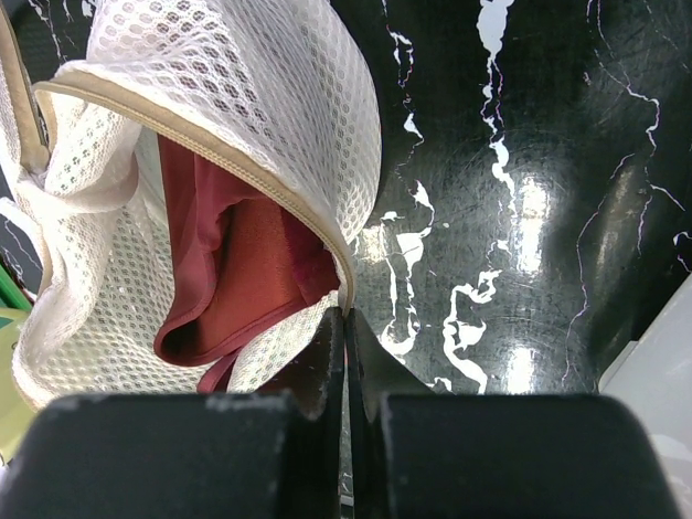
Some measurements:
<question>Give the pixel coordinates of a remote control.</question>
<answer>No remote control in this image.</answer>
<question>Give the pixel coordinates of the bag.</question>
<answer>x=247, y=92</answer>
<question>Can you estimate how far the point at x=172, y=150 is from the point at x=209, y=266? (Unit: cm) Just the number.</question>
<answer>5.0</answer>
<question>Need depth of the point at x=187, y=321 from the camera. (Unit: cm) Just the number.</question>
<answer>18.4</answer>
